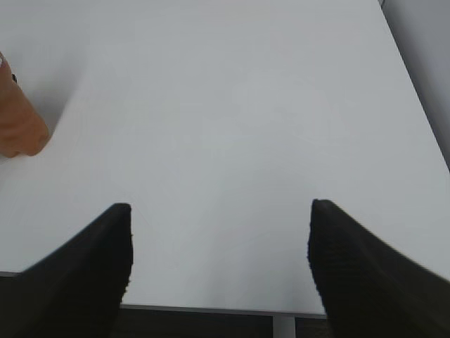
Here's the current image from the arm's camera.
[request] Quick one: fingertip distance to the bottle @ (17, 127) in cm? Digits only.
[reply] 36.3
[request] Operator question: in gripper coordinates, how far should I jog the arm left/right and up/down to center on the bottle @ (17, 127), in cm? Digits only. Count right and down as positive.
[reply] [-22.7, 6.0]
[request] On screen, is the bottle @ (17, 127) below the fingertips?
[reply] no
